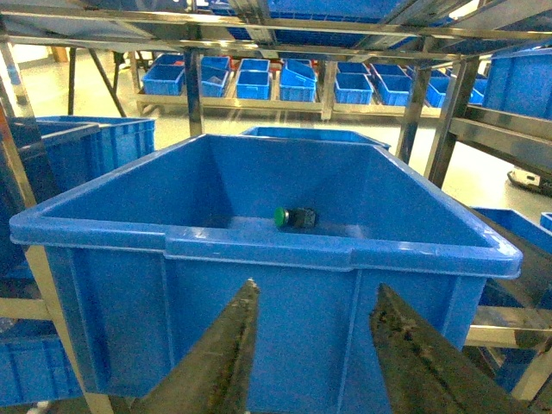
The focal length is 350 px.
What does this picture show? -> A large blue bin with a small green and black cylindrical part inside sits in front of a gripper's blurry dark fingers, with metal racks and more blue bins in the background.
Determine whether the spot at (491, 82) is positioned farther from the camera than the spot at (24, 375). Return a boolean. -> true
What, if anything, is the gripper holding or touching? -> The gripper does not appear to be holding anything.
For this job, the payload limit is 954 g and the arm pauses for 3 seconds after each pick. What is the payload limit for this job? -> 954 g
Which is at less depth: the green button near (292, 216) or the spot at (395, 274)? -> the spot at (395, 274)
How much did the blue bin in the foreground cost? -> The photo can't tell us what the bin cost.
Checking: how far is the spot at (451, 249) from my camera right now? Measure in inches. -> 9 inches
